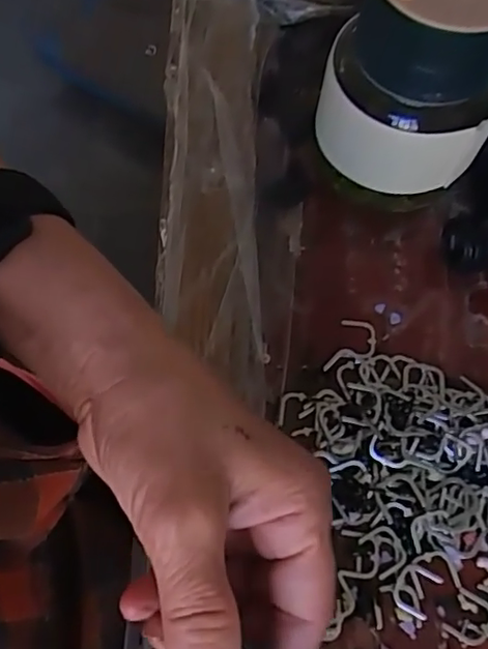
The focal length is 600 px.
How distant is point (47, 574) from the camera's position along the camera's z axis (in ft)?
0.867

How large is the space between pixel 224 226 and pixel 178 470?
15.8 centimetres

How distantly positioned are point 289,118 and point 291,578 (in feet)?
0.809

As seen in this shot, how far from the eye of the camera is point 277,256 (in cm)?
30.3

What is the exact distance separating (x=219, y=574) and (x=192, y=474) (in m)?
0.027

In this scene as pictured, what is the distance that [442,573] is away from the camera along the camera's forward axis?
25.8cm

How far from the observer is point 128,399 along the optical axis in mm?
166

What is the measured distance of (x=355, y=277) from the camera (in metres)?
0.303

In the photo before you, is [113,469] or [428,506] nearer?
[113,469]

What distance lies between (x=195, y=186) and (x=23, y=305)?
5.14 inches

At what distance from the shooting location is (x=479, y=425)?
270mm

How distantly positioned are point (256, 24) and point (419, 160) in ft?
0.459

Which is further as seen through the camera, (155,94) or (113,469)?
(155,94)

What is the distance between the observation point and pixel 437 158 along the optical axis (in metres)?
0.265

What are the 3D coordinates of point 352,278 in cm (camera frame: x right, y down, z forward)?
(5.3, -2.3, 30.3)

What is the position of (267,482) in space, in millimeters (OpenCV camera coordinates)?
(6, 45, 171)

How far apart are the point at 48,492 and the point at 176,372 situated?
0.120 metres

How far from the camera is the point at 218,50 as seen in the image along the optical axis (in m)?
0.327

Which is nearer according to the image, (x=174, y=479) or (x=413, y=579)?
(x=174, y=479)

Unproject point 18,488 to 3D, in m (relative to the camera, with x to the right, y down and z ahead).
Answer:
(-0.092, 0.067, 0.237)

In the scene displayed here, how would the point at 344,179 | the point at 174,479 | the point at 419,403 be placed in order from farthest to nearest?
the point at 344,179 > the point at 419,403 > the point at 174,479

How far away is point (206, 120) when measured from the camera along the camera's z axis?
31.7 cm

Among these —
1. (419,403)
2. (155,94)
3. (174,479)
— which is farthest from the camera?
(155,94)
